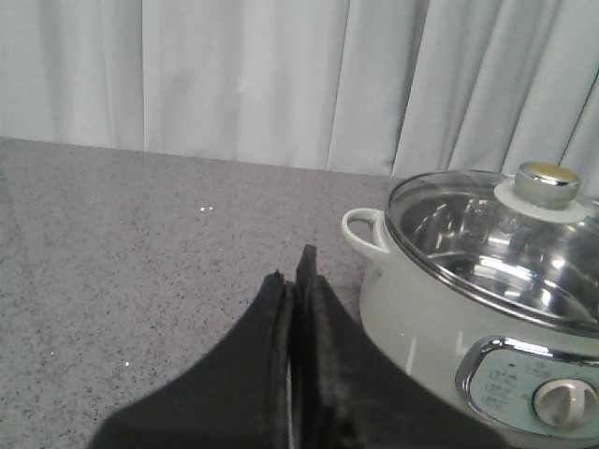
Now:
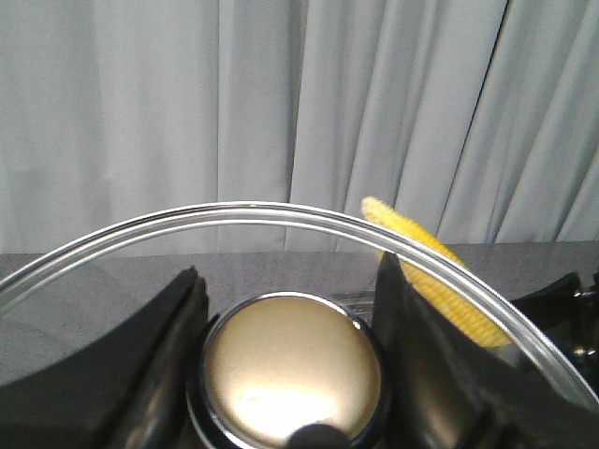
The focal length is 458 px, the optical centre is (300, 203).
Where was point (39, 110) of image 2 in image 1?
[193, 18]
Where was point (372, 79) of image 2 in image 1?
[502, 2]
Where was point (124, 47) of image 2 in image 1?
out of view
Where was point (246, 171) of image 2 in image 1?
[364, 92]
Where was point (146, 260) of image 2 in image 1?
[264, 171]
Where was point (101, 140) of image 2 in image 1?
[239, 51]
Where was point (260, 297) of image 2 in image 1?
moved
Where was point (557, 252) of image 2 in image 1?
out of view
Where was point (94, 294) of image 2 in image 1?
[221, 187]
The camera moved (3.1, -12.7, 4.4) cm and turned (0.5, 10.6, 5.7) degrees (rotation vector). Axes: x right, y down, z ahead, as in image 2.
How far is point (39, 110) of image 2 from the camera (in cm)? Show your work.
In image 1: (193, 18)
Lens distortion: small
Corrected for the turn = (193, 18) rotated by (-0.5, -10.6, -5.7) degrees = (80, 27)
Shift in y = 27 - 110 = -83 px
Pixels from centre = 27 - 203 = -176 px
Depth = (focal length · move down - pixels from centre · move ahead) / shift = (458 · (-12.7) - (-176) · 4.4) / (-83) = (-5816.6 - (-774.4)) / (-83) = -5042.2 / (-83) = 60.7 cm
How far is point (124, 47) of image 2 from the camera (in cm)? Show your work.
In image 1: out of view, so can't triangulate
Depth by eye ≈ 60.5 cm
